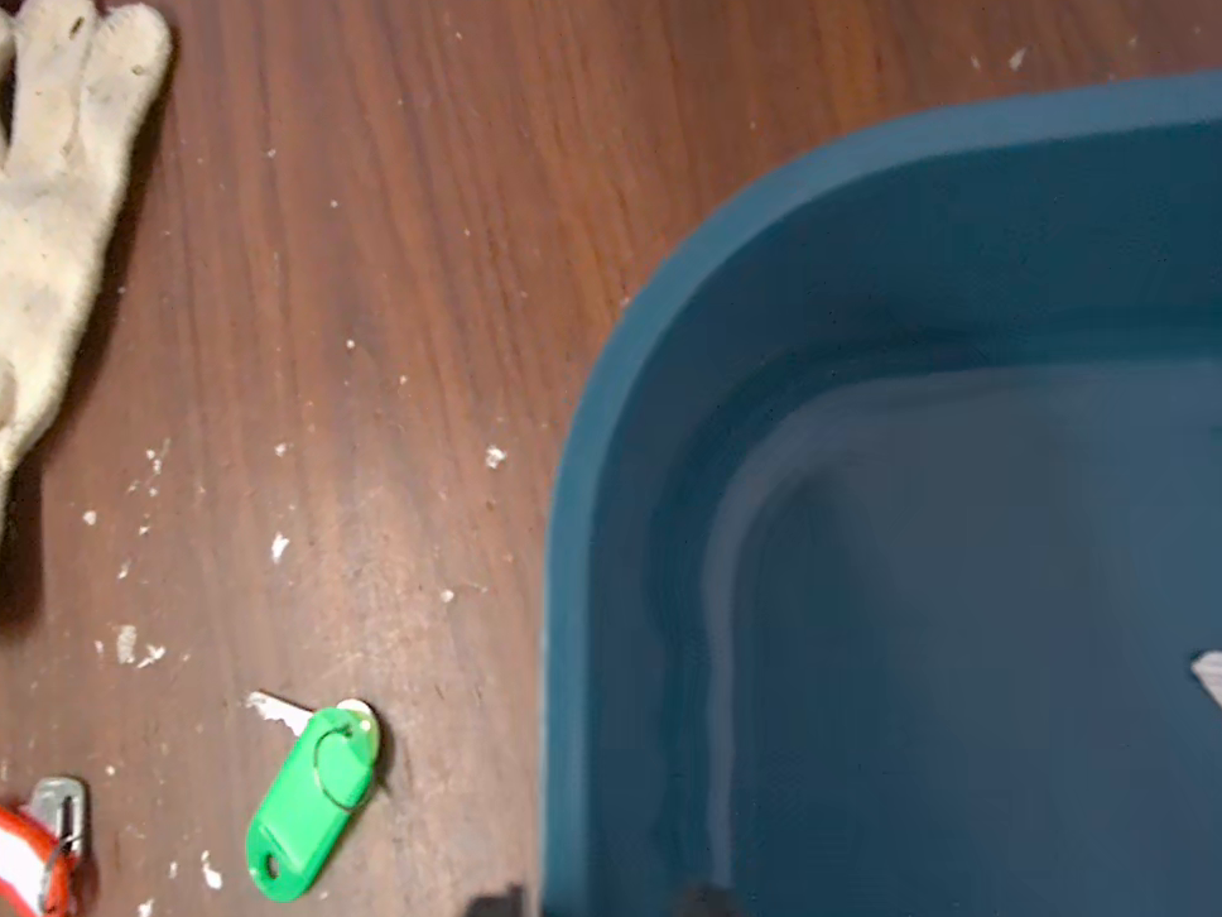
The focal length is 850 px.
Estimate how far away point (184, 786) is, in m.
0.219
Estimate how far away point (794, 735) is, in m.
0.159
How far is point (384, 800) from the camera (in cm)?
19.9
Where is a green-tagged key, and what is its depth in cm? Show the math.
Location: (317, 795)
Opposite edges: (263, 892), (366, 705)
Apparent size = sqrt((366 - 263)**2 + (892 - 705)**2) = 213 px
Real size ~ 5.0 cm
Depth = focal length * real size / apparent size = 850 * 5.0 / 213 = 20.0 cm
